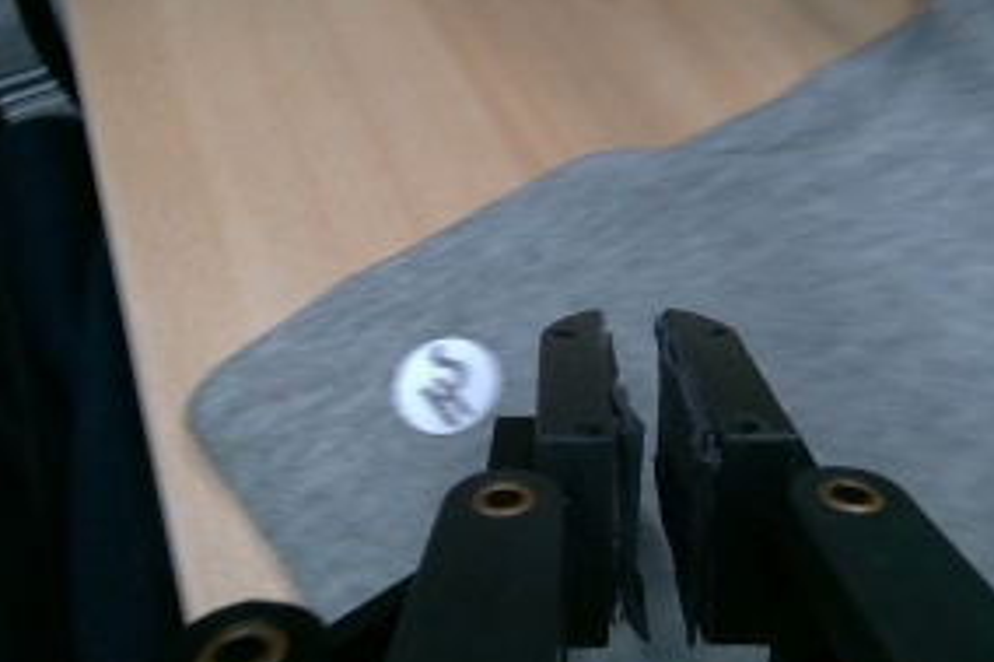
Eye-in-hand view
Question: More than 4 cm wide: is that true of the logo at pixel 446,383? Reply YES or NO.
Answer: NO.

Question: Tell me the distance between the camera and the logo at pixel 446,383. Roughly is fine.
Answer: 13 cm.

